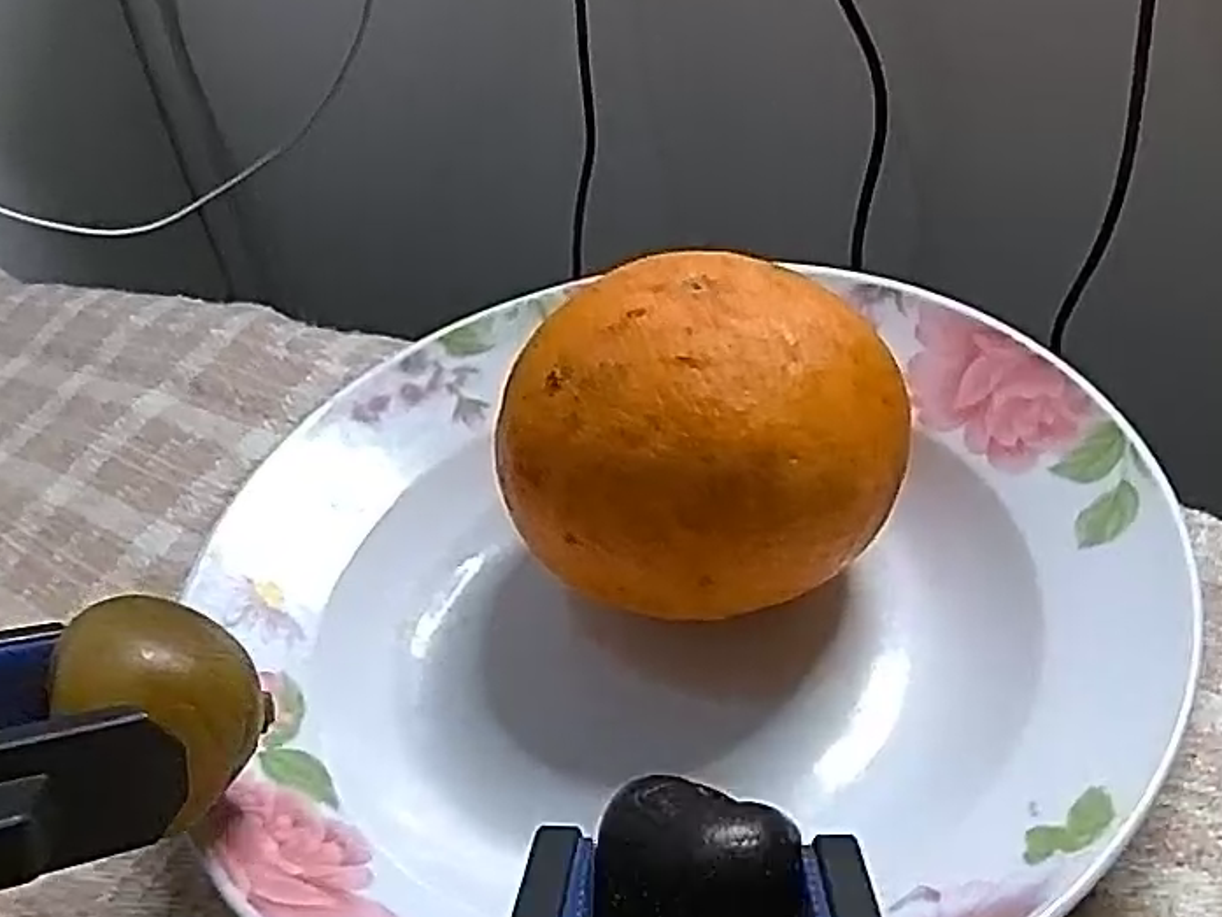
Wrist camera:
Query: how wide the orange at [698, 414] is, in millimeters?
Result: 67
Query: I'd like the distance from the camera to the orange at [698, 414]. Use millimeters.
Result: 160
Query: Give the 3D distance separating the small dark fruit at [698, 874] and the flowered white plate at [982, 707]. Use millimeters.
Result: 78
